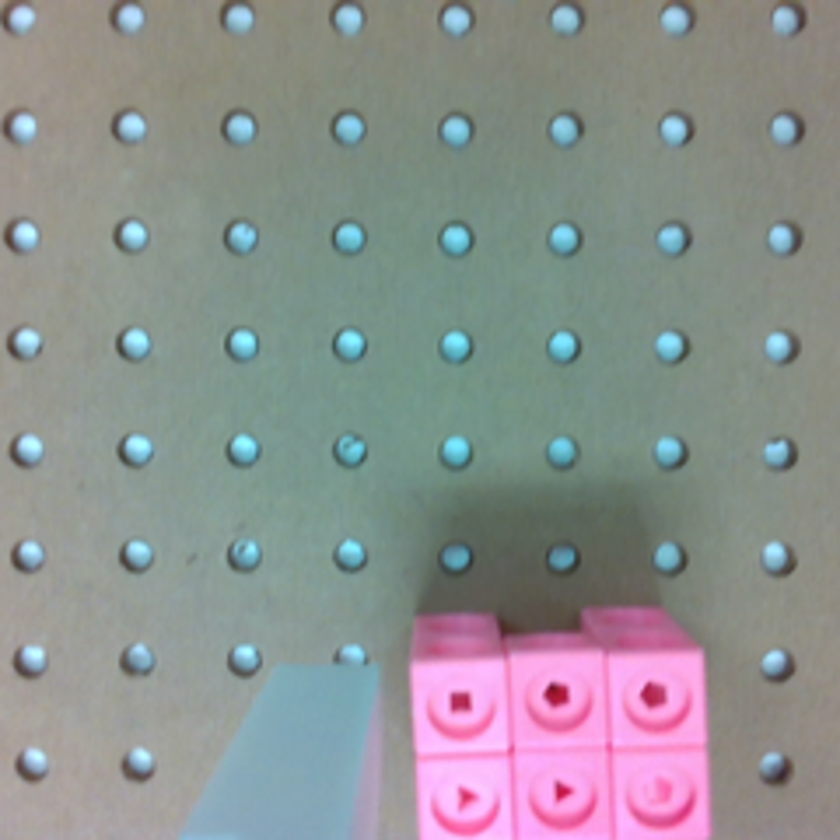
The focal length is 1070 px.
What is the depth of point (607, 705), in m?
0.213
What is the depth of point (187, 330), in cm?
25.0
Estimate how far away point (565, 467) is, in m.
0.253
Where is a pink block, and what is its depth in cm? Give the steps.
Location: (558, 670)
Edges: (556, 635), (556, 747)
Span in pixels = 747 − 635 = 112 px
Real span ≈ 2.2 cm
Distance from the camera = focal length × real span / span in pixels = 1070 × 2.2 / 112 = 21.0 cm
